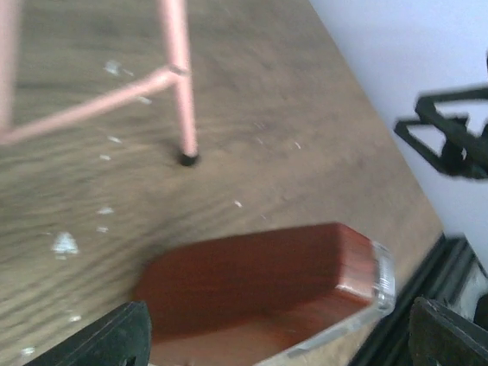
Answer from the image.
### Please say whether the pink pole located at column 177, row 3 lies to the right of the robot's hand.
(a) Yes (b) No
b

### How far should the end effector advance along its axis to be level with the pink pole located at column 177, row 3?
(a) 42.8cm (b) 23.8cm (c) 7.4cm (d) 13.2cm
d

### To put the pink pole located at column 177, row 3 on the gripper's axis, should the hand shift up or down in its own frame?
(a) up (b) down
a

